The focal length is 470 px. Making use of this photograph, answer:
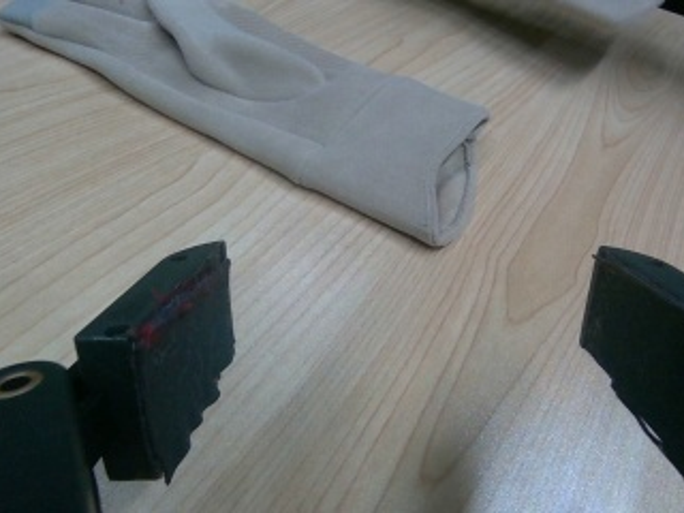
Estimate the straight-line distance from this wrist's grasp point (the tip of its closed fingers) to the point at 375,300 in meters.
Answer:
0.035

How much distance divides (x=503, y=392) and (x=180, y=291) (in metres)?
0.096

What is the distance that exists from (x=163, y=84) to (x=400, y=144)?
110 millimetres

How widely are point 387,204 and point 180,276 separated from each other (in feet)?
0.338

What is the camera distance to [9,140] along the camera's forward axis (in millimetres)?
182

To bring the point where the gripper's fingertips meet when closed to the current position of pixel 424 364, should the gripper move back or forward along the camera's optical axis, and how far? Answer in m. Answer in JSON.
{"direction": "forward", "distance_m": 0.021}

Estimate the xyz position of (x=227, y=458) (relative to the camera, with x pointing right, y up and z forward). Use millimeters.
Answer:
(-27, -48, 112)

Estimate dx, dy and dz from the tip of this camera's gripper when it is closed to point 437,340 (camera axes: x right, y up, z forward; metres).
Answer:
(0.013, -0.018, 0.026)

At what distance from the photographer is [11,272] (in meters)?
0.142

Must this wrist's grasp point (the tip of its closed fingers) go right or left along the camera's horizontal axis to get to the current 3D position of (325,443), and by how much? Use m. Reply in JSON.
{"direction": "left", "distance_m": 0.019}

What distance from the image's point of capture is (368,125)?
0.205m

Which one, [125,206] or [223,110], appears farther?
[223,110]

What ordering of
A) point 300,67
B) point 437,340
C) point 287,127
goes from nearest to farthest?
point 437,340 < point 287,127 < point 300,67

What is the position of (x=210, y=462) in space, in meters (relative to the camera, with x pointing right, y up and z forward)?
(-0.031, -0.049, 0.111)

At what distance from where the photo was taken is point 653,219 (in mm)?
186

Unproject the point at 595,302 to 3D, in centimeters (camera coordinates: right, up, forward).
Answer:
(5.2, -0.9, 9.3)

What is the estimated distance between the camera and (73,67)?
0.220m

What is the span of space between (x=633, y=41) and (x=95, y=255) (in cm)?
35.3

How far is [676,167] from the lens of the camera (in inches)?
8.39

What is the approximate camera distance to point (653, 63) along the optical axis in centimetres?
28.8

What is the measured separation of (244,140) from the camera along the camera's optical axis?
0.190m

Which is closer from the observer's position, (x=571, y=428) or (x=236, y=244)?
(x=571, y=428)

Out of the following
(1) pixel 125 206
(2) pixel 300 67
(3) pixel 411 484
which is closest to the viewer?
(3) pixel 411 484

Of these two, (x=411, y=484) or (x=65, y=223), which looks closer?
(x=411, y=484)

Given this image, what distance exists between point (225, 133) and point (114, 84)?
6.5cm

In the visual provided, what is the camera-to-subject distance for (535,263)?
16.4 centimetres

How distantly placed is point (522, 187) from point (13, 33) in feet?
0.833
